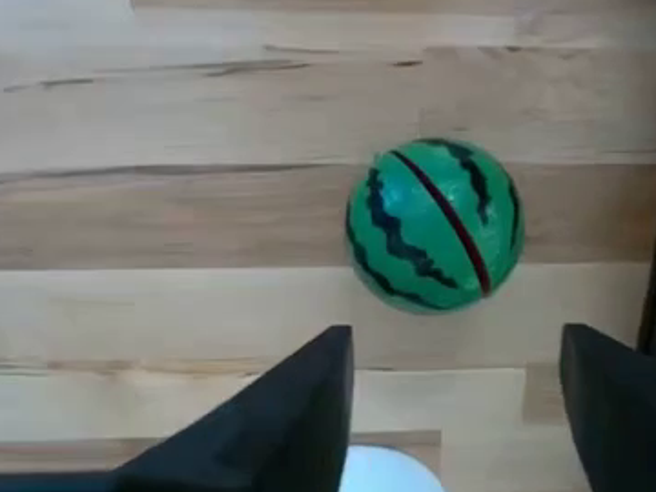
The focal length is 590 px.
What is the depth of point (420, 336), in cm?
26.2
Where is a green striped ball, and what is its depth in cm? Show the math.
Pixel: (434, 223)
Endpoints: (347, 225), (523, 225)
Size in pixels = 523 − 347 = 176 px
Real size ≈ 5.7 cm
Distance from the camera = focal length × real size ÷ size in pixels = 590 × 5.7 ÷ 176 = 19.1 cm
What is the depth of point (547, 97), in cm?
22.2
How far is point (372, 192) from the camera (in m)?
0.187
